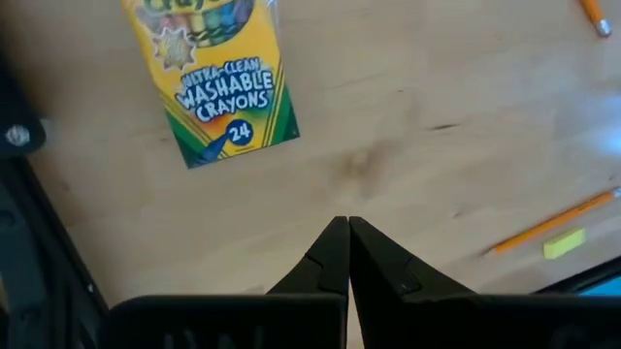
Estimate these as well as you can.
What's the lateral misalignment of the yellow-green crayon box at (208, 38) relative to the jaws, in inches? left 2.6
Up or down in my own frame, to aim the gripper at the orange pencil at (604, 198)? down
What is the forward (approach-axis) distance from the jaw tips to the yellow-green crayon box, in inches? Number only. 3.2
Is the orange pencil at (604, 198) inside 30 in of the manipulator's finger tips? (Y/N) Y
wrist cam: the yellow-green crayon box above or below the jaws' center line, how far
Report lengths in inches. up 2.7
